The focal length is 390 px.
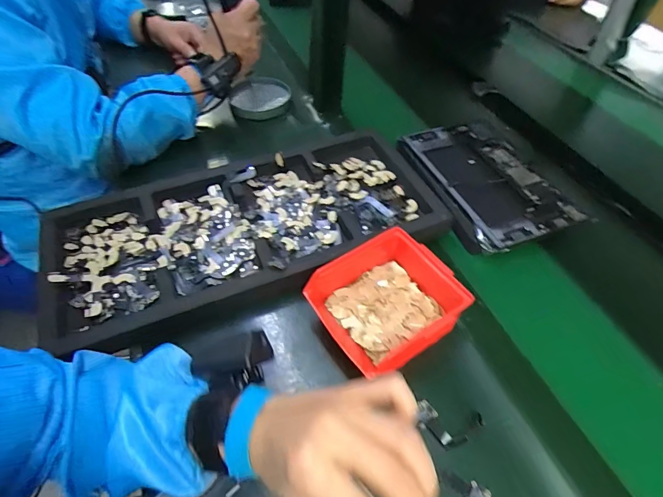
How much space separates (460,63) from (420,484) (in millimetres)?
1403

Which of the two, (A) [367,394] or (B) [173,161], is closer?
(A) [367,394]

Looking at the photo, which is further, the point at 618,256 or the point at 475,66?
the point at 475,66

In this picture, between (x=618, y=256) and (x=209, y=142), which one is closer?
(x=618, y=256)

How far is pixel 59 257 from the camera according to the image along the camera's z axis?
0.485m

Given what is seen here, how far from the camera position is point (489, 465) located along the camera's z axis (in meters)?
0.357

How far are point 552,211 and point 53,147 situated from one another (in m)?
0.682

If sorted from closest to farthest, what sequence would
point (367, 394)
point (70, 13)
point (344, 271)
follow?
point (367, 394), point (344, 271), point (70, 13)

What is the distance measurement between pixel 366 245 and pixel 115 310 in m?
0.289

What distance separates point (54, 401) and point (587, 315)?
686 millimetres

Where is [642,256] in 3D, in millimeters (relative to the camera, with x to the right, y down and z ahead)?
(469, 12, 590)

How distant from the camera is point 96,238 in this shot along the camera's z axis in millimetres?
493

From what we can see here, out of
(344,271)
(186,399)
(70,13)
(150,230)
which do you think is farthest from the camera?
(70,13)

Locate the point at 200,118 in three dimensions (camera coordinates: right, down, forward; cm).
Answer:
(-23.3, -23.1, 69.7)

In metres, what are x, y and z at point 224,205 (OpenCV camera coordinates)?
(-0.146, -0.059, 0.532)

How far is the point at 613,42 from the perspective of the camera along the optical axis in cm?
84.2

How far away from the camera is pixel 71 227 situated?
0.510m

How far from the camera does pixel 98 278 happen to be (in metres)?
0.455

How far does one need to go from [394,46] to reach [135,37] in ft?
2.570

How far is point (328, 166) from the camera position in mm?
588

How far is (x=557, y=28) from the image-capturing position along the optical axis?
47.74 inches

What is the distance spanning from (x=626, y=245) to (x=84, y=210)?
782mm

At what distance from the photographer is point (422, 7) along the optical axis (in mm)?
1159
